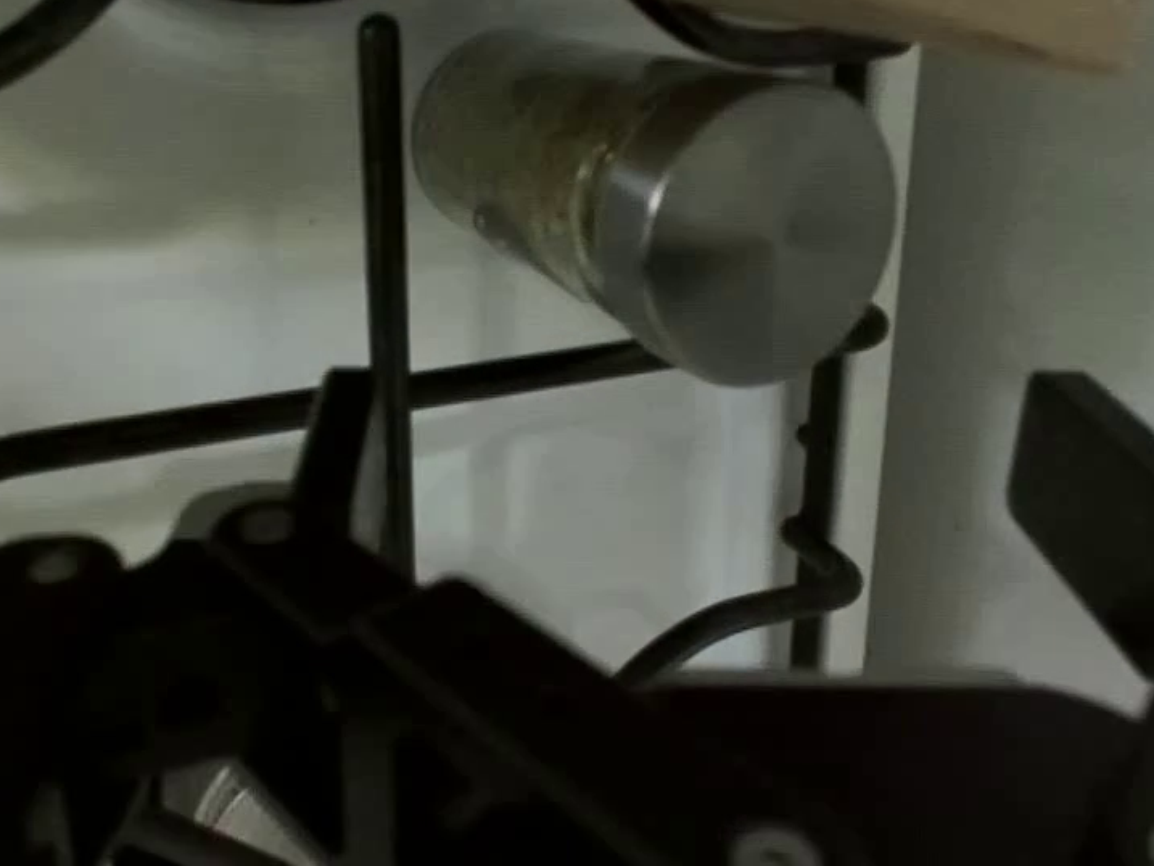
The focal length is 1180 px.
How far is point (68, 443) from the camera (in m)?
0.19
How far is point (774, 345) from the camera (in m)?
0.17
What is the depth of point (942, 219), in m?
0.31
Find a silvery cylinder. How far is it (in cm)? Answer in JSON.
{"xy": [691, 192], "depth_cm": 16.0}
